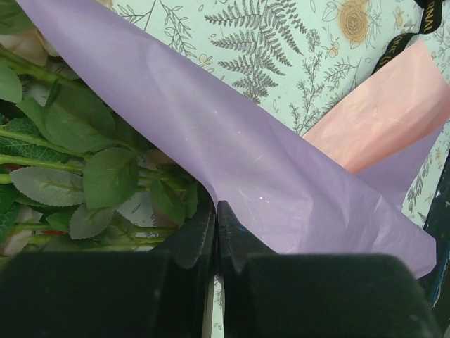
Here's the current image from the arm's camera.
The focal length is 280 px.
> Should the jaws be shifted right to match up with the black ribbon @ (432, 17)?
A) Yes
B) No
A) Yes
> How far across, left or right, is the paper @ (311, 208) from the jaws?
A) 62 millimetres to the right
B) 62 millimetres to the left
A) 62 millimetres to the right
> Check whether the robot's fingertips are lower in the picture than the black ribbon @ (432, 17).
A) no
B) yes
B) yes
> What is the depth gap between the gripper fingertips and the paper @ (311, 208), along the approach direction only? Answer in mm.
16 millimetres.
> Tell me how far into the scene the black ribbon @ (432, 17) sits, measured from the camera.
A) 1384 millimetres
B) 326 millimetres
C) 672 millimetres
B) 326 millimetres
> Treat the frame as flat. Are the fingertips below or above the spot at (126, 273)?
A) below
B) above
B) above
